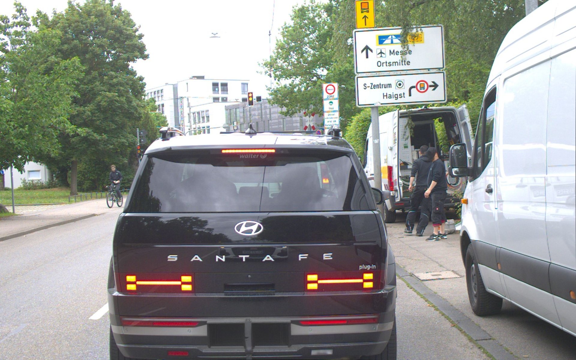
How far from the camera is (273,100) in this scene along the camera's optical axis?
68280 mm

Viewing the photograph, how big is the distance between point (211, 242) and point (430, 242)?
13.1 m

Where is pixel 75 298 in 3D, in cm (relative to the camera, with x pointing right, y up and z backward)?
(-244, -141, -1189)

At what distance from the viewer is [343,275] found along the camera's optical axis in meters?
6.01

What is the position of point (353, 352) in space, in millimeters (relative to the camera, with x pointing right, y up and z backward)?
(395, -1030, -6037)

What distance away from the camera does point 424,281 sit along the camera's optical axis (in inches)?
519

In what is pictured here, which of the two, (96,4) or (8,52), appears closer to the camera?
(8,52)

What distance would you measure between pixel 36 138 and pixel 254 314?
105 feet

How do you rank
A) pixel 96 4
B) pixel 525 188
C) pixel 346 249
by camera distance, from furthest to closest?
pixel 96 4 → pixel 525 188 → pixel 346 249

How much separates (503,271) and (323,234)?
9.50 ft

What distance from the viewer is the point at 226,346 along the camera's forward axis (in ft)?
19.7

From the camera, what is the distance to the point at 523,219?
24.8ft

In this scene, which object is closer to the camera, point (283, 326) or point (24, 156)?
point (283, 326)

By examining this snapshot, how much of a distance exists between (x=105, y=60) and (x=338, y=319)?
55.6 m

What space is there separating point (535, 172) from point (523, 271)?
87 centimetres

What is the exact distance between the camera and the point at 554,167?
6.80 m

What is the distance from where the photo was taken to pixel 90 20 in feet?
193

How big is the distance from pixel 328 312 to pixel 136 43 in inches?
2146

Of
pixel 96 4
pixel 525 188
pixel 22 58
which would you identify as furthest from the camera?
pixel 96 4

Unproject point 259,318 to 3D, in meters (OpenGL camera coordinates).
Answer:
(-0.15, -0.82, -5.96)

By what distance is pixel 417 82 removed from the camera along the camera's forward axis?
22.8 m

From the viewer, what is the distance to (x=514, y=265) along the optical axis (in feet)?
26.5

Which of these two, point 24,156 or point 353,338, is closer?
point 353,338
